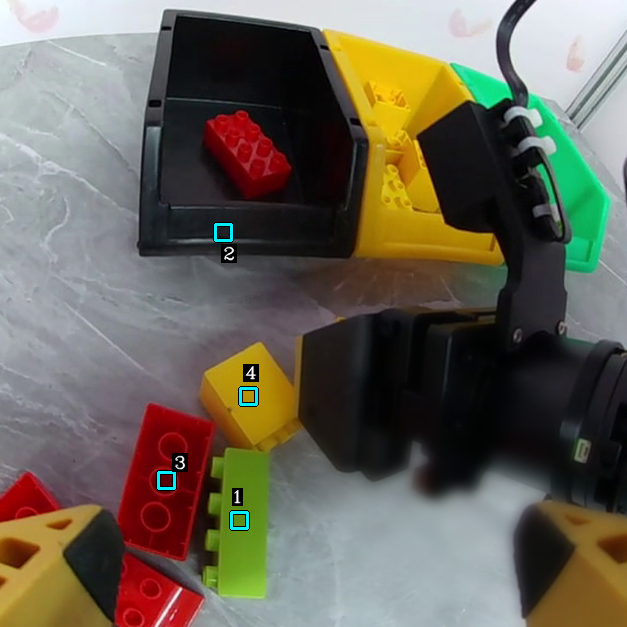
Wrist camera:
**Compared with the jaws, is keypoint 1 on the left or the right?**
Left

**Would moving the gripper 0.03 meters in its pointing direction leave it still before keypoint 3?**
Yes

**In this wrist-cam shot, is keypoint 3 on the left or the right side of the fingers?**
Left

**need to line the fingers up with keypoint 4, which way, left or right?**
Left

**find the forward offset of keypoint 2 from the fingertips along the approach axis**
0.170 meters

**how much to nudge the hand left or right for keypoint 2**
Left by 0.052 meters

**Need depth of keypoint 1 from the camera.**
0.172 meters

